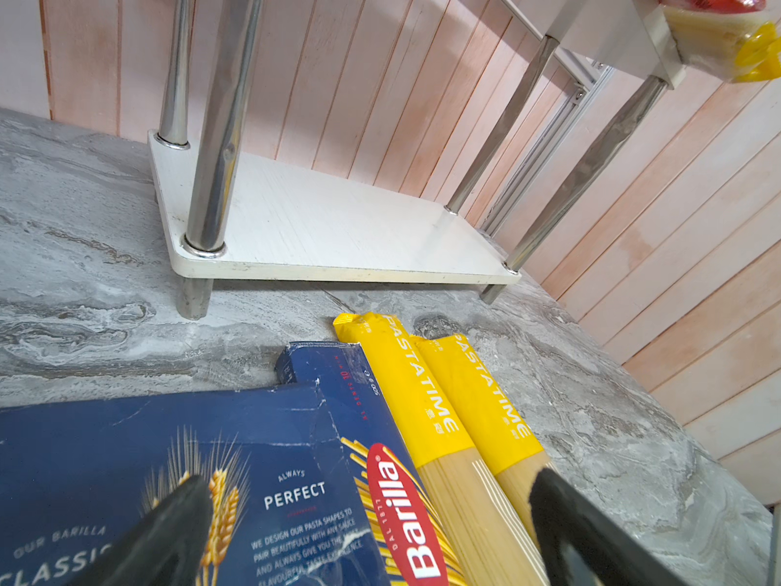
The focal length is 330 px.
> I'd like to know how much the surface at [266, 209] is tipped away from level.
1 degree
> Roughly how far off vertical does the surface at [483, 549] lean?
81 degrees
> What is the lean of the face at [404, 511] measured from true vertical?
85 degrees
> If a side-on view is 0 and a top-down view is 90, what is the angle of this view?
30 degrees
